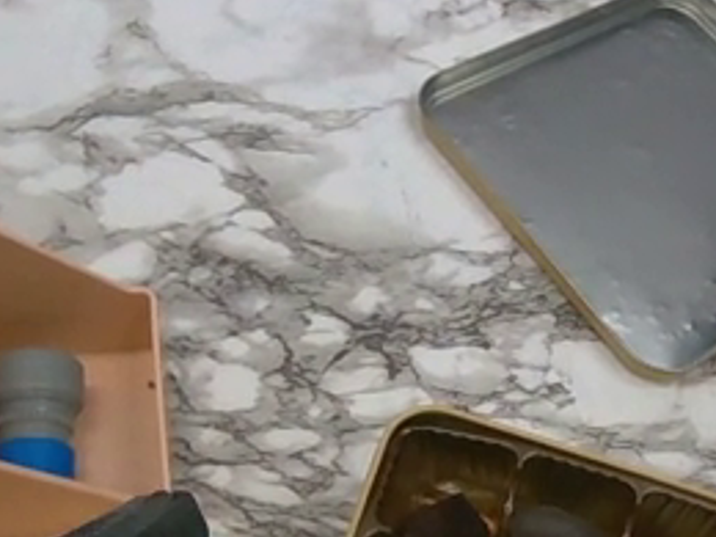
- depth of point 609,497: 36 cm
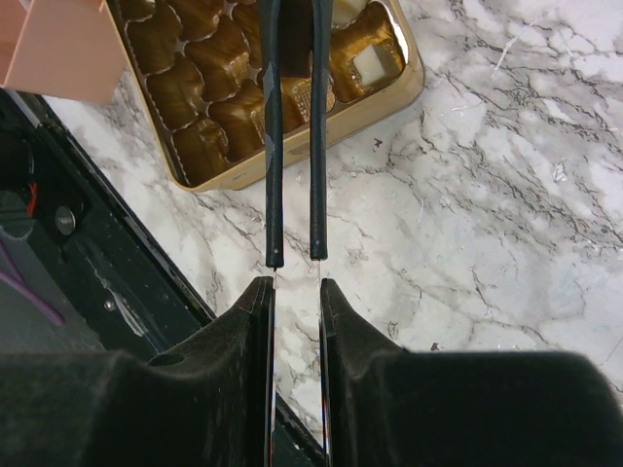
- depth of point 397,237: 28 cm
